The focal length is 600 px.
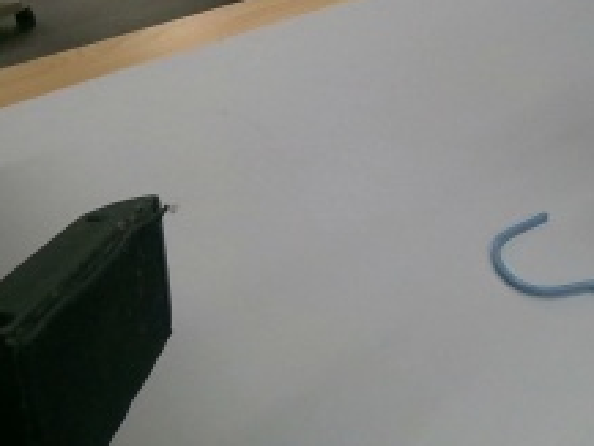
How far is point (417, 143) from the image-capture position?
0.388 meters

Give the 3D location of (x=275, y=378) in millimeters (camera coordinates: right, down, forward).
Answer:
(-9, 69, 271)

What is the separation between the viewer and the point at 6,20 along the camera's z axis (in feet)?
5.995

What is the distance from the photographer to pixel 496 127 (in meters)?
0.398

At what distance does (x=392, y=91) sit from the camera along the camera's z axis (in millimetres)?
434

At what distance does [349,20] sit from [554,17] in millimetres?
190

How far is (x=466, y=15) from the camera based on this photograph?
0.522 m

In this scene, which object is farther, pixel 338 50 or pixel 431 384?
pixel 338 50

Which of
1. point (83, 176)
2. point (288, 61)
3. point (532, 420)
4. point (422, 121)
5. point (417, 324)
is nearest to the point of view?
point (532, 420)

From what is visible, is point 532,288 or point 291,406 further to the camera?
point 532,288

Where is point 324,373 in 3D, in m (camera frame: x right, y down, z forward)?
(0.013, 0.067, 0.272)

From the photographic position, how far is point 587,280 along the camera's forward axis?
0.301 metres

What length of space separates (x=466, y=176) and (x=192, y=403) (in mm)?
209

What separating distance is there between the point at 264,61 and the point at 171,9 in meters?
1.534

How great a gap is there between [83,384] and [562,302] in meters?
0.270

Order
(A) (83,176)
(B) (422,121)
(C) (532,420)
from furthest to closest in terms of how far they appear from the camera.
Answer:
(B) (422,121), (A) (83,176), (C) (532,420)

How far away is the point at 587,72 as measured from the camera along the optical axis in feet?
1.465

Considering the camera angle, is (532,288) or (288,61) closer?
(532,288)

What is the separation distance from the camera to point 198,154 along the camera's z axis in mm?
389

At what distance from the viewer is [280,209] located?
1.146ft

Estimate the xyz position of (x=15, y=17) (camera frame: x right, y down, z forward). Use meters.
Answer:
(-0.841, -0.620, 1.842)

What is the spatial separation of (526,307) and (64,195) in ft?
0.881

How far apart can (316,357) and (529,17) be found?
401mm
